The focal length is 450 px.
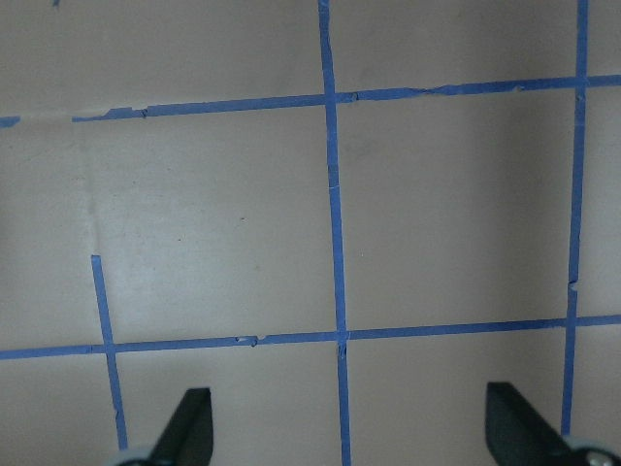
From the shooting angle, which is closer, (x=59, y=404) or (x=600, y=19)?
(x=600, y=19)

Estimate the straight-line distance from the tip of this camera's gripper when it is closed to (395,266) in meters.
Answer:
0.311

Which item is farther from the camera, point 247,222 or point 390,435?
point 390,435

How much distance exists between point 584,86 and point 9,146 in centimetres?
56.1

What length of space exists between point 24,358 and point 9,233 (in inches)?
5.38

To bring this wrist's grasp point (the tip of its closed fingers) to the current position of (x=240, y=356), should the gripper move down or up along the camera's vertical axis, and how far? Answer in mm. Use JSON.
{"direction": "down", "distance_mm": 74}

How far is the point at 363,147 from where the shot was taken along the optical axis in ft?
1.445

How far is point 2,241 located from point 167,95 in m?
0.228

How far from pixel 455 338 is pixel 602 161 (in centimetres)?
22.7

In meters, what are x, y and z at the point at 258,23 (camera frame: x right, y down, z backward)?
(-0.050, -0.195, -0.421)

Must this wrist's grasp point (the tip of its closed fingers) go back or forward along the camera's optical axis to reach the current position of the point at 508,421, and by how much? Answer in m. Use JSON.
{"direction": "back", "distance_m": 0.032}

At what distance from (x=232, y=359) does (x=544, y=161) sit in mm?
376

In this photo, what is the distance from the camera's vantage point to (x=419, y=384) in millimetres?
485

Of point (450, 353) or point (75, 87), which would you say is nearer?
point (75, 87)

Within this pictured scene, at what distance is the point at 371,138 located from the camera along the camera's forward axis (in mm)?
439

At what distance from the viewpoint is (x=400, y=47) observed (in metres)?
0.423

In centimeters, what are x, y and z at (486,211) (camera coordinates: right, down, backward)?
(17.4, -2.2, -45.1)

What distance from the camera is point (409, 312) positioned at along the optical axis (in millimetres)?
470

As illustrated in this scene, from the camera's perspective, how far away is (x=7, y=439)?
0.500m

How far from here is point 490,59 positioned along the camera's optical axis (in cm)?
42.5

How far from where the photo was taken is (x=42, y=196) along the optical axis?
451 mm

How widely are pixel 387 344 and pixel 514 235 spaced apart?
0.171m

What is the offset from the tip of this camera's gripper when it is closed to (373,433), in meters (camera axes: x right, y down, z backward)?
(0.055, 0.163, -0.336)

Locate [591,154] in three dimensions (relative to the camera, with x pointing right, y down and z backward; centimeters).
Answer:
(27.3, -7.6, -44.0)

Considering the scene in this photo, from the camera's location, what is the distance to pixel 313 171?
445mm
